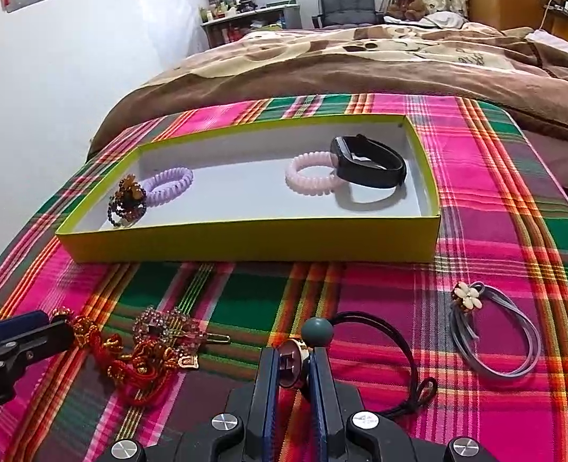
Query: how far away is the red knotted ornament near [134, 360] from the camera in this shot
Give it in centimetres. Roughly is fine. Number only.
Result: 15
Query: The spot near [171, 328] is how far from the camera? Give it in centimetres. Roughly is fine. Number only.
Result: 17
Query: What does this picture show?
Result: A robot gripper is working among hair ties and small accessories on a plaid cloth, with an open box holding more of them.
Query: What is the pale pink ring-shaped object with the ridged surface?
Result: It looks like a coiled hair tie.
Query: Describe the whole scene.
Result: A shallow box with a white inside sits on a brightly coloured plaid cloth, holding a few hair ties and a black wristband. More hair ties and ornaments lie on the cloth in front of it, near the gripper's jaws. Behind the cloth there is a bed with a brown patterned blanket and a white wall.
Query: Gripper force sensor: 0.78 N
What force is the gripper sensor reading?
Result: 0.78 N
